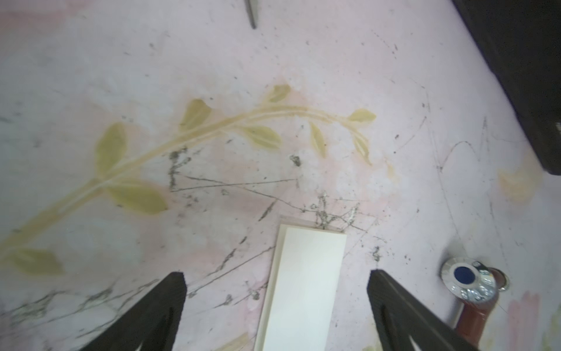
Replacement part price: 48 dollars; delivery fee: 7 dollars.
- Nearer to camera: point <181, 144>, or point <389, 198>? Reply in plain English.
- Of point <181, 144> and point <389, 198>, the one in front from the camera's view is point <181, 144>.
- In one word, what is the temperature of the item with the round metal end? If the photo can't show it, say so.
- Unknown
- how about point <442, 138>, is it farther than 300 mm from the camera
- no
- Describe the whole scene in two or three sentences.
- A pale, worn surface with scratches and a faded leafy branch design fills most of the view. A flat whitish rectangular piece lies near the bottom between two dark gripper fingers, and a tool-like item with a round metal end is at the right. Part of a black object shows in the top right corner.
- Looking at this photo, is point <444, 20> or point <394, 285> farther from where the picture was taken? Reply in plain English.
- Depth comparison of point <444, 20> and point <394, 285>: the farther is point <444, 20>.
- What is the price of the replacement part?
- The replacement part costs 48 dollars.
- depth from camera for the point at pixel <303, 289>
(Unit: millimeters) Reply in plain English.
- The distance from the camera to the point at pixel <303, 289> is 148 mm.
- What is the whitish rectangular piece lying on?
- The scratched, leaf-patterned surface
